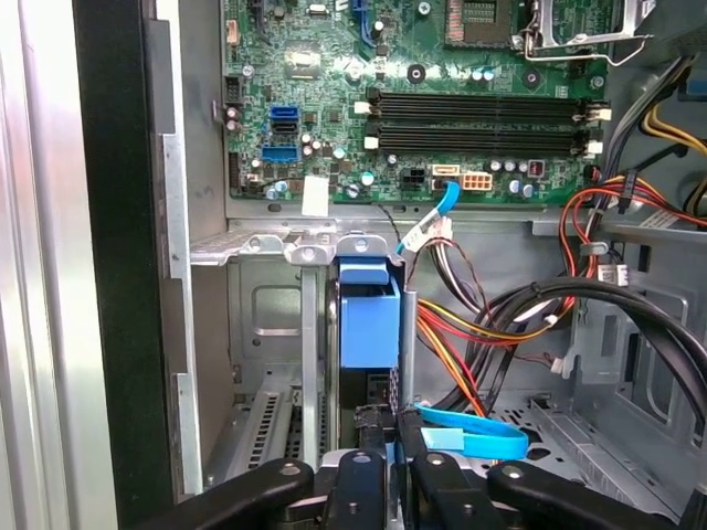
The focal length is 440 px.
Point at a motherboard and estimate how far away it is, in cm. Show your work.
Pixel: (389, 98)
Endpoints: (224, 102), (603, 102)
Size in pixels = 603 - 224 = 379 px
Physical size ≈ 23.9 cm
Distance = focal length * physical size / size in pixels = 440 * 23.9 / 379 = 27.7 cm
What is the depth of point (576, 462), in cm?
25.8
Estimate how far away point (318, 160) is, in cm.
28.3
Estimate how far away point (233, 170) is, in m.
0.279
